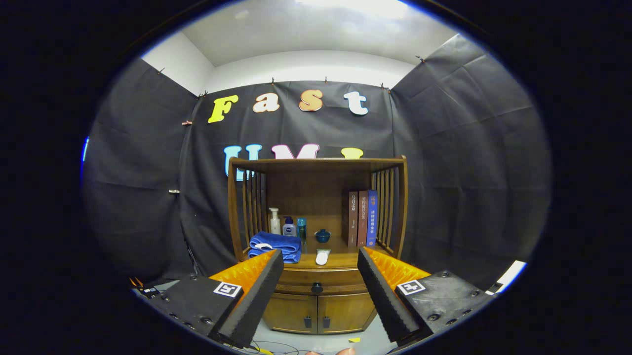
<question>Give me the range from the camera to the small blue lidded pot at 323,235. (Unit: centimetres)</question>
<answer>66.4 centimeters</answer>
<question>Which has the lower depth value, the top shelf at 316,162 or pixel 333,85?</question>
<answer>the top shelf at 316,162</answer>
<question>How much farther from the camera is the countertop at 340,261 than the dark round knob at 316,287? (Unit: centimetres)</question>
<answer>7.8 centimeters</answer>
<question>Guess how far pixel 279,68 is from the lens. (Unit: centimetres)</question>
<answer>117.6 centimeters</answer>
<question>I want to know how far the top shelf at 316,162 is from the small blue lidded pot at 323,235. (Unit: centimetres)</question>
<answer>38.5 centimeters</answer>
